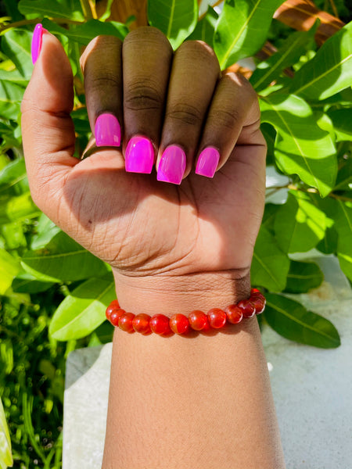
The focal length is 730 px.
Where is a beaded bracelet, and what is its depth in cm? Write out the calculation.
Location: (184, 321)
Edges: (111, 323), (263, 310)
Size in pixels = √((263 − 111)² + (323 − 310)²) = 153 px
Physical size ≈ 6.6 cm
Depth = focal length × physical size ÷ size in pixels = 730 × 6.6 ÷ 153 = 31.5 cm
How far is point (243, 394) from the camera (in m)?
0.313
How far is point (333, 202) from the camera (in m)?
0.414
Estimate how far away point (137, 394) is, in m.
0.313
